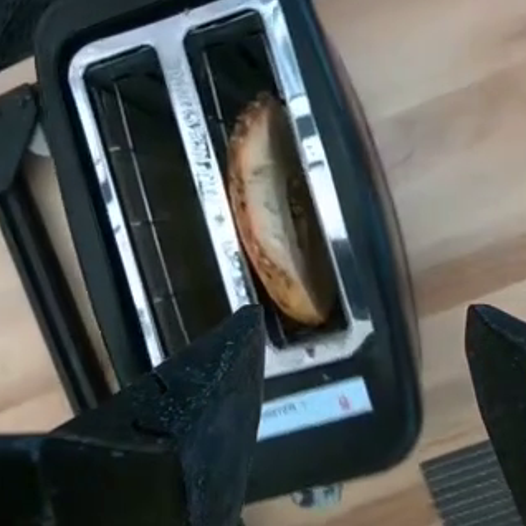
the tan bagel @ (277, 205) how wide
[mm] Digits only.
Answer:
29
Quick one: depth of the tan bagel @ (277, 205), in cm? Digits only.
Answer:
19.6
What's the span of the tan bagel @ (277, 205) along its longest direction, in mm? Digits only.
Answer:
87
